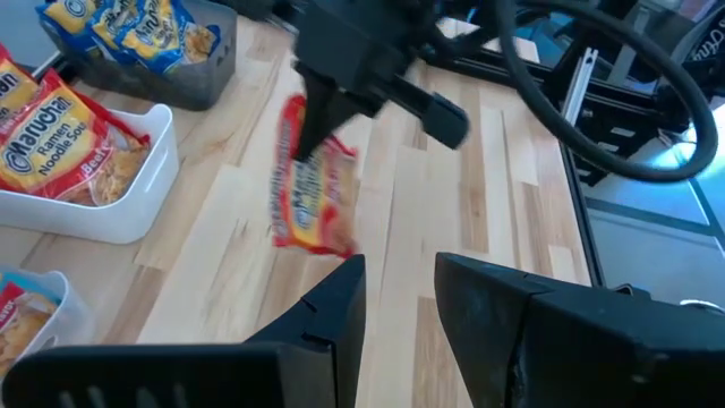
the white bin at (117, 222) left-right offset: left by 24 cm
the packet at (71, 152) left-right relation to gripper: left
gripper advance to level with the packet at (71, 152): 24 cm
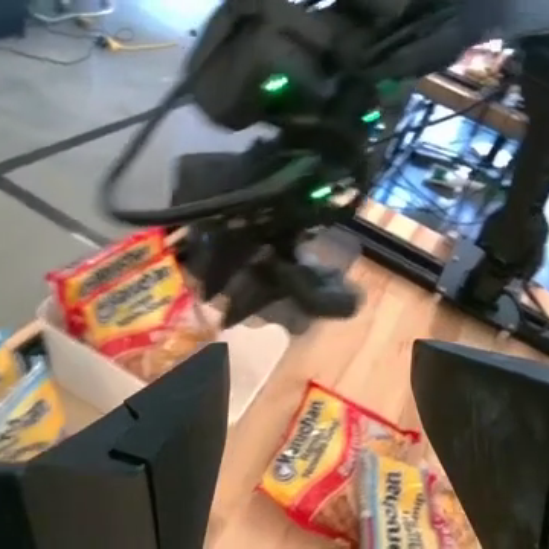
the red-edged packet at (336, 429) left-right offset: right by 5 cm
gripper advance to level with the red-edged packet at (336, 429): 29 cm
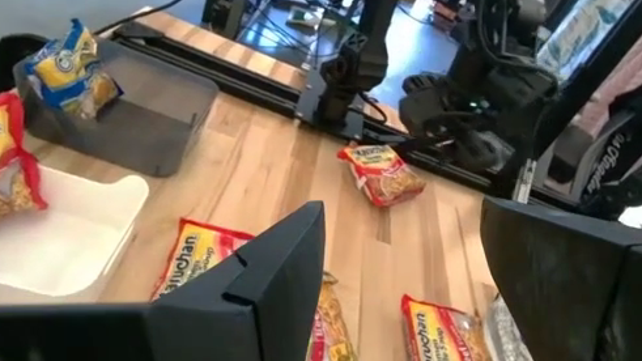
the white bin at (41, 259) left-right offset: left by 31 cm
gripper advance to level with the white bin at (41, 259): 23 cm
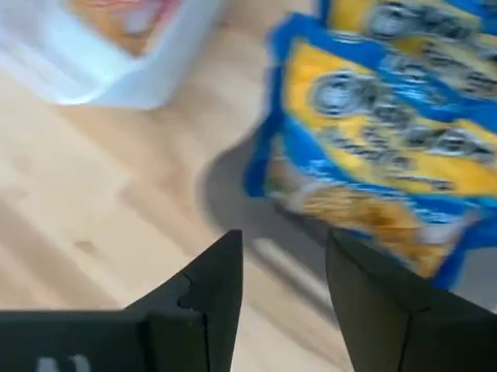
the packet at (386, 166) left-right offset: right by 5 cm
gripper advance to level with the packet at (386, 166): 5 cm
